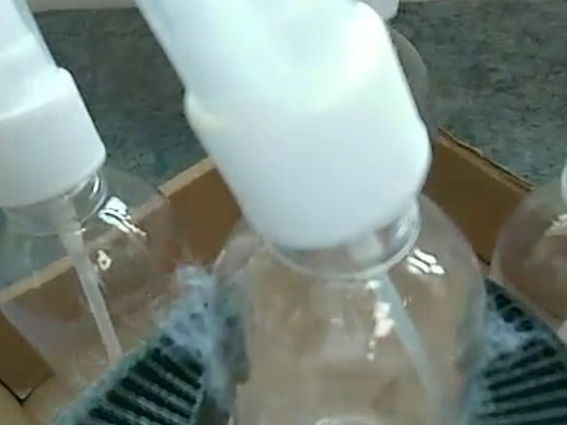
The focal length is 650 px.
1. What's the distance to the surface at <160, 68> from the camera position? Use a full sentence.
From where the picture was taken, the surface at <160, 68> is about 13.3 inches away.
2. Report the depth value at the surface at <442, 359>. Use a full sentence.
The camera is separated from the surface at <442, 359> by 3.6 inches.
3. How much distance separates the camera from the surface at <290, 411>? Use a full sentence.
The camera is separated from the surface at <290, 411> by 3.9 inches.
